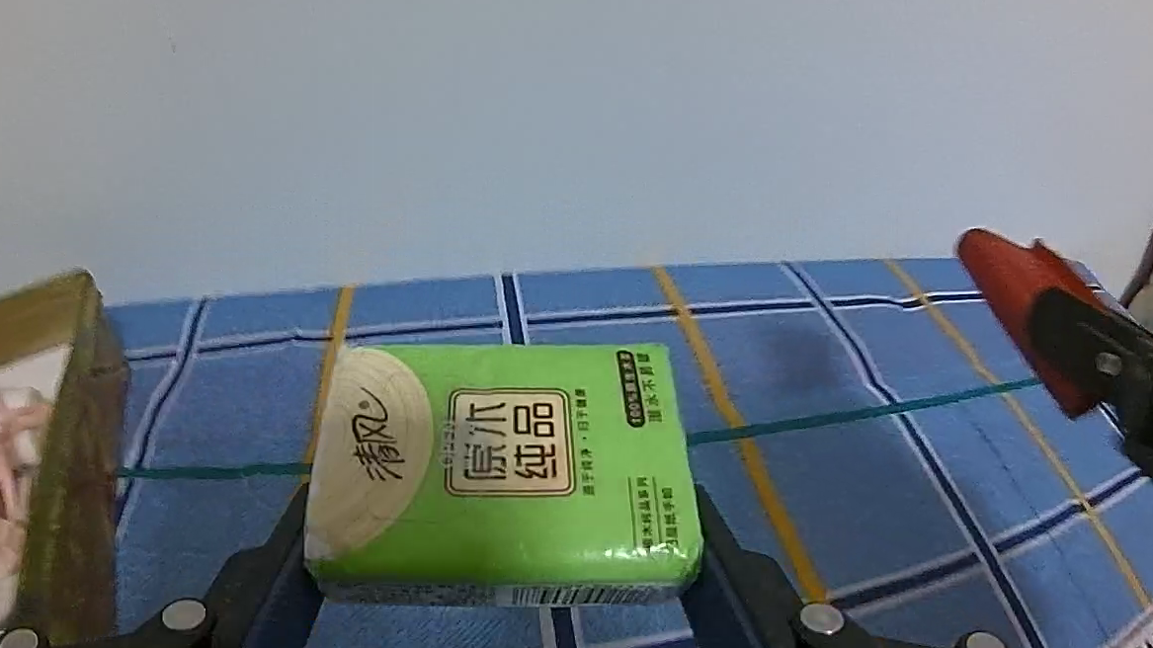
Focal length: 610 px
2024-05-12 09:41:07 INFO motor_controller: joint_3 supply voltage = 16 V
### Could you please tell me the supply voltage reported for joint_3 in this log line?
16 V

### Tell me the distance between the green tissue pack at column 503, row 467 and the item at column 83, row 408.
About 15.2 centimetres

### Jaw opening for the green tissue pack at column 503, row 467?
About 6.0 centimetres

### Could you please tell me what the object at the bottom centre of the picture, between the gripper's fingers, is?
A pack of paper tissues

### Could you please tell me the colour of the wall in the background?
Pale bluish white

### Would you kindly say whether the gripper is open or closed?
Open, around a pack

